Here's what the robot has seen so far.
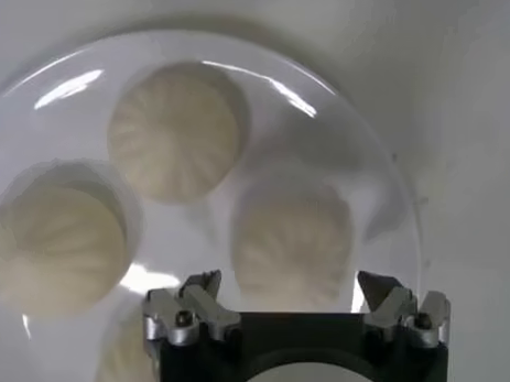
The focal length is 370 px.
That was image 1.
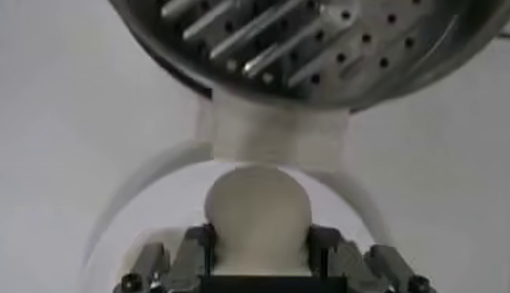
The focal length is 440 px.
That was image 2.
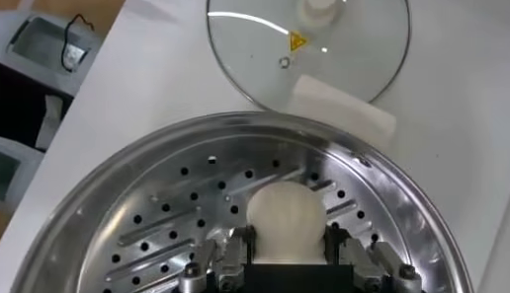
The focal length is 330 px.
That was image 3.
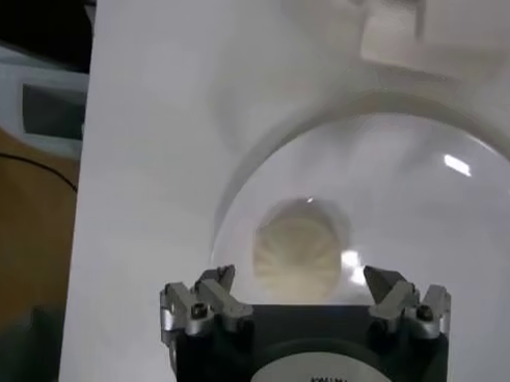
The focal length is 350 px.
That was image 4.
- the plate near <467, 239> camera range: 11.8 inches
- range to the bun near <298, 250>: 11.0 inches
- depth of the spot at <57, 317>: 41.3 inches
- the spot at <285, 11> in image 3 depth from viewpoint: 18.1 inches
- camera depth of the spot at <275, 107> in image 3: 17.3 inches
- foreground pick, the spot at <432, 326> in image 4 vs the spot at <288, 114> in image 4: The spot at <432, 326> in image 4
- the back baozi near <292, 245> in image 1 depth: 9.9 inches
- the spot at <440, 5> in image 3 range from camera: 18.8 inches
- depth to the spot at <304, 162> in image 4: 12.1 inches
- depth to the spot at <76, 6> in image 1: 9.9 inches
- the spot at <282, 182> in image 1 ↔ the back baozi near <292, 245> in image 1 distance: 1.8 inches
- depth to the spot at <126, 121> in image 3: 17.1 inches
